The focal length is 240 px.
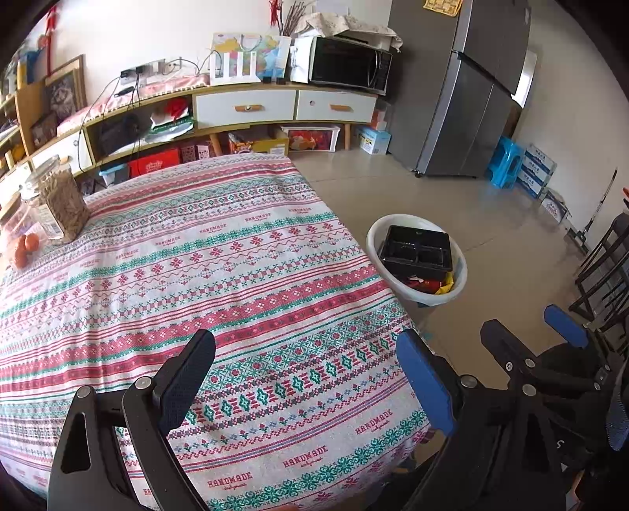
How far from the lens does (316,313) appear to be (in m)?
0.28

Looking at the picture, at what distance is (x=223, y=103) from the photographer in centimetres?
90.3

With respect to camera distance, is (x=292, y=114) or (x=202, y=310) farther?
(x=292, y=114)

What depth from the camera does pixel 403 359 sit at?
10.3cm

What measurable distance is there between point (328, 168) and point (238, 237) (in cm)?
103.7

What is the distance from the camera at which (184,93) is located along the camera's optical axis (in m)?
0.79

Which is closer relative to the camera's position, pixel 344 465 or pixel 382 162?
pixel 344 465

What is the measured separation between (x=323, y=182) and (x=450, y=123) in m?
0.87

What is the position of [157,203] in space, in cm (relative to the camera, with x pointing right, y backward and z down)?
(-28.6, -38.5, -11.9)

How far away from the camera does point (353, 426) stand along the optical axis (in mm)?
201

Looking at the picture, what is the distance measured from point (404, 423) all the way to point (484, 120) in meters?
1.88

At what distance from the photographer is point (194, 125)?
91.9cm

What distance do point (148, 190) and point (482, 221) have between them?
162.5 centimetres

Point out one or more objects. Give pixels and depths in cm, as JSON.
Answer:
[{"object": "patterned cloth", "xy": [197, 267], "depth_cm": 30.6}]

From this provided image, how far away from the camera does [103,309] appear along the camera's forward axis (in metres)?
0.24

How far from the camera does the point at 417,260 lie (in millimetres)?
374

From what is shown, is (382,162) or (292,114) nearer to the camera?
(292,114)

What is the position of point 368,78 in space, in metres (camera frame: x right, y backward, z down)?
(0.337, -1.016, -1.039)
